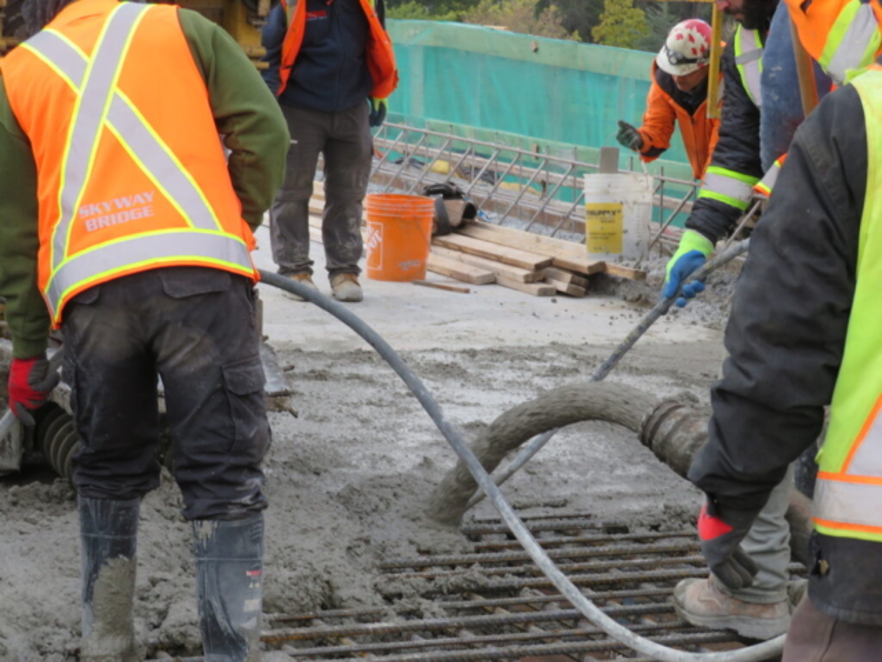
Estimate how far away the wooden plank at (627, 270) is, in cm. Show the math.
Edges: (605, 267), (646, 276)
Actual size ≈ 28.9 cm
Apparent size = √((646 − 605)² + (276 − 267)²) = 42 px
Focal length ≈ 2230 px
Depth = focal length × actual size / apparent size = 2230 × 28.9 / 42 = 1534.5 cm
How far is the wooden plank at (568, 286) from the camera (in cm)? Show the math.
Edges: (546, 282), (585, 294)
Actual size ≈ 28.9 cm
Apparent size = √((585 − 546)² + (294 − 282)²) = 41 px
Depth = focal length × actual size / apparent size = 2230 × 28.9 / 41 = 1571.9 cm
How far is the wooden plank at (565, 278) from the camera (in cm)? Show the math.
Edges: (542, 270), (588, 282)
Actual size ≈ 34.1 cm
Apparent size = √((588 − 542)² + (282 − 270)²) = 48 px
Depth = focal length × actual size / apparent size = 2230 × 34.1 / 48 = 1584.2 cm
